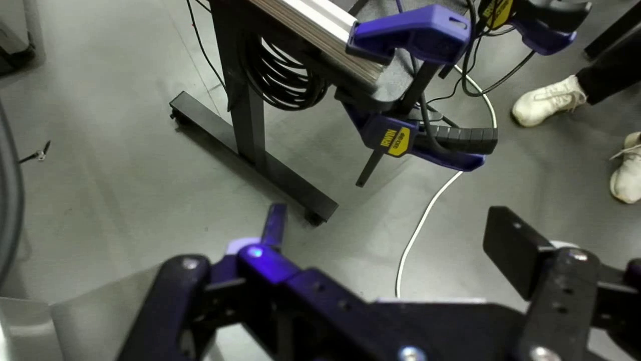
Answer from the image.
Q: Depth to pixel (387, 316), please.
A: ~8.1 centimeters
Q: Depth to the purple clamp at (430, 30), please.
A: ~24.0 centimeters
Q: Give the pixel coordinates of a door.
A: I don't see any door in this image.
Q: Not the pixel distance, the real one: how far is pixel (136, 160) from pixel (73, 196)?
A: ~18.6 centimeters
